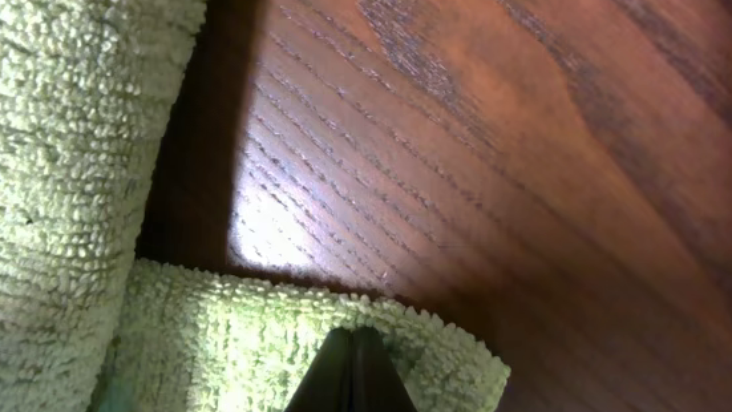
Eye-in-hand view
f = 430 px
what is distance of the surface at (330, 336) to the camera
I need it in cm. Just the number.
8.7

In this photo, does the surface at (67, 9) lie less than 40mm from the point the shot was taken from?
no

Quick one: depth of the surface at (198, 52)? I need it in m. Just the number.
0.093

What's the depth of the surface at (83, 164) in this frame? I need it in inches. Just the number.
3.0

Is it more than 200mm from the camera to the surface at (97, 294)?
no

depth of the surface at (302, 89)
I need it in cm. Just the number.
9.1

